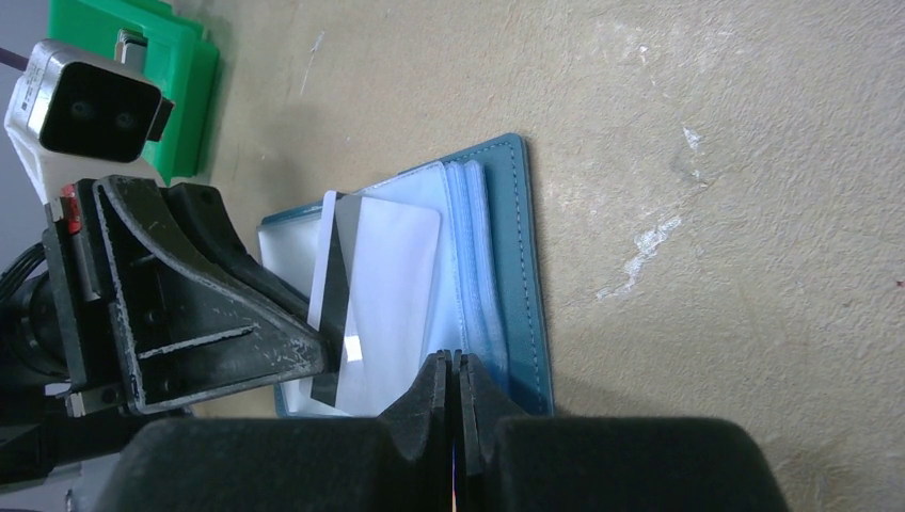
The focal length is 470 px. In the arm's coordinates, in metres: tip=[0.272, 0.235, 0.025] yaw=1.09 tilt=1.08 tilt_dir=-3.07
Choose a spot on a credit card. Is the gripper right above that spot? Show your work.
Credit card: pixel (393, 288)
Going straight down, the gripper lands at: (466, 342)
Offset right in the image ~ -0.035 m
Offset up in the image ~ 0.018 m
Image right, in the arm's axes = (cos(yaw), sin(yaw)) = (cos(1.09), sin(1.09)) = (0.462, 0.887)
Image up, in the arm's axes = (-sin(yaw), cos(yaw)) = (-0.887, 0.462)
Move = offset right * image right + offset up * image up = -0.035 * (0.462, 0.887) + 0.018 * (-0.887, 0.462) = (-0.032, -0.023) m
Target = tip + move = (0.272, 0.235) + (-0.032, -0.023) = (0.240, 0.212) m
Distance to move = sqrt((-0.032)**2 + (-0.023)**2) = 0.039 m
Lined up (within 0.02 m)? 0.039 >= 0.02, so no
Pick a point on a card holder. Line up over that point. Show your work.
Card holder: pixel (521, 267)
Going straight down, the gripper lands at: (466, 342)
Offset right in the image ~ 0.020 m
Offset up in the image ~ 0.025 m
Image right, in the arm's axes = (cos(yaw), sin(yaw)) = (cos(1.09), sin(1.09)) = (0.462, 0.887)
Image up, in the arm's axes = (-sin(yaw), cos(yaw)) = (-0.887, 0.462)
Move = offset right * image right + offset up * image up = 0.020 * (0.462, 0.887) + 0.025 * (-0.887, 0.462) = (-0.013, 0.029) m
Target = tip + move = (0.272, 0.235) + (-0.013, 0.029) = (0.259, 0.264) m
Distance to move = sqrt((-0.013)**2 + 0.029**2) = 0.032 m
Lined up before moving (within 0.02 m)? 0.032 >= 0.02, so no
